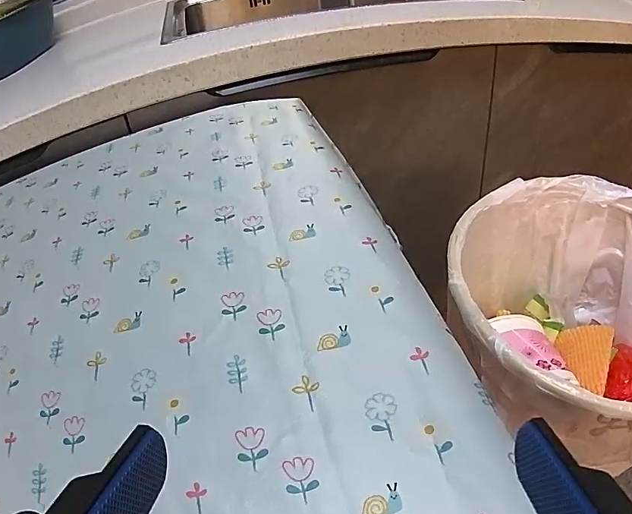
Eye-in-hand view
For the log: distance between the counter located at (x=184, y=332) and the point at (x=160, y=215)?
13.6 cm
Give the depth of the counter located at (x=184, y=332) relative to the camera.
27.7 cm
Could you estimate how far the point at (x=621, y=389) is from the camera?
33.0 cm
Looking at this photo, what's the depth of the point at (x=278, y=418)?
22.7 cm
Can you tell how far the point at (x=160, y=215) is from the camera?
37.5 cm
